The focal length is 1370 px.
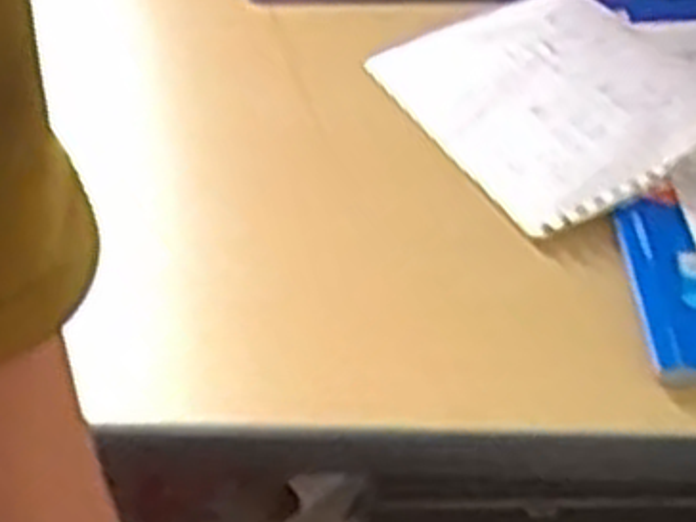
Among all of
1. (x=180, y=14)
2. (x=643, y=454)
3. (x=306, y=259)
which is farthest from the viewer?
(x=180, y=14)

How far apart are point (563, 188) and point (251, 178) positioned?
0.204 metres

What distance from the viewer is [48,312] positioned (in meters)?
0.351

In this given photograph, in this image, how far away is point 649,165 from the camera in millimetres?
570

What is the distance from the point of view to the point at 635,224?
0.547 meters

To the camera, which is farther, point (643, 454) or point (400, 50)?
point (400, 50)

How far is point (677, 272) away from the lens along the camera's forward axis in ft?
1.715

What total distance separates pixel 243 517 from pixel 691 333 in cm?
23.4

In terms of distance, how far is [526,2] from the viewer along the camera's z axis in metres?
0.704

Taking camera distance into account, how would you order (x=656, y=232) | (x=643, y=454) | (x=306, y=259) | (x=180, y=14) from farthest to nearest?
(x=180, y=14)
(x=306, y=259)
(x=656, y=232)
(x=643, y=454)

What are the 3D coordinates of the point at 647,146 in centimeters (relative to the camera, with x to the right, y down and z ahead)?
(12.8, -4.9, 57.9)

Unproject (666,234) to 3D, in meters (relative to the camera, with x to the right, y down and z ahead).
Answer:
(0.128, -0.011, 0.542)

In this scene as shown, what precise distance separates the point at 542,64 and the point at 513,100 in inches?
1.28

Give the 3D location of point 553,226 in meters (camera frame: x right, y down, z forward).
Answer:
(0.084, -0.014, 0.556)

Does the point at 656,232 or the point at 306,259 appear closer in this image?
the point at 656,232

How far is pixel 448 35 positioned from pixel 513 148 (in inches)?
4.24

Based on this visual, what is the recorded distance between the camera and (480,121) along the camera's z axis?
1.967 feet

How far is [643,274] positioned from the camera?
520 mm

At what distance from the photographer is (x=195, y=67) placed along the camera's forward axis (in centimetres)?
76.0

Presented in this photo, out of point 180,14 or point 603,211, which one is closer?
point 603,211

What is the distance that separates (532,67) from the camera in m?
0.642

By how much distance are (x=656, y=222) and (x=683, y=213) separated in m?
0.012

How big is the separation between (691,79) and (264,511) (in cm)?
27.5
